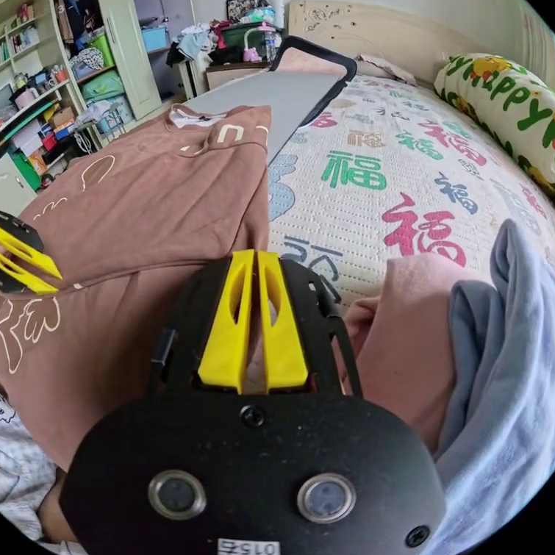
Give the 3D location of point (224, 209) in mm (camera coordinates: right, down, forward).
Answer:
(-51, -65, 190)

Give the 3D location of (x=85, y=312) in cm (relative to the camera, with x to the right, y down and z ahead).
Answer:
(-17.3, 3.7, 13.8)

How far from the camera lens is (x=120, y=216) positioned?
0.639 feet

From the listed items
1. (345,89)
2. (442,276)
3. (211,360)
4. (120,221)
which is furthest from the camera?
(345,89)

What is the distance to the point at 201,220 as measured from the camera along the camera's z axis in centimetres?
18.5

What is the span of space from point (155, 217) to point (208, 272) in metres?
0.15

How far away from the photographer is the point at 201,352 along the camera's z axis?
2.59 inches

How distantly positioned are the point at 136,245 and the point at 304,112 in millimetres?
443

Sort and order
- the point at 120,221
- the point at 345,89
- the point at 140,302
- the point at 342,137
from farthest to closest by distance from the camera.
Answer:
1. the point at 345,89
2. the point at 342,137
3. the point at 120,221
4. the point at 140,302

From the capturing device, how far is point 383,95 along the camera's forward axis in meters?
0.55

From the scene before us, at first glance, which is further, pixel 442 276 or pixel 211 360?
pixel 442 276

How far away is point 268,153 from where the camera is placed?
28.0 centimetres

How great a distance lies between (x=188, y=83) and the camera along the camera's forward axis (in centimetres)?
120.2

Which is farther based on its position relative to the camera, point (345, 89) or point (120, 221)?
point (345, 89)

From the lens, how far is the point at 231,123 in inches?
10.85

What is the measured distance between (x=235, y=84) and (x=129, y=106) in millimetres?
1674

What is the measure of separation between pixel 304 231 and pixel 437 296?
136 mm

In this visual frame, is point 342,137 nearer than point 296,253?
No

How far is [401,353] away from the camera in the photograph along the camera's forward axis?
10.2 cm

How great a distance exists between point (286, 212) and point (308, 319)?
16.6 cm

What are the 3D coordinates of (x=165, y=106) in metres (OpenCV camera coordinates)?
(-1.211, -1.876, 1.575)

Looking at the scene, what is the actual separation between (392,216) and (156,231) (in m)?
0.26

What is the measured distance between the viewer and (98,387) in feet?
0.37
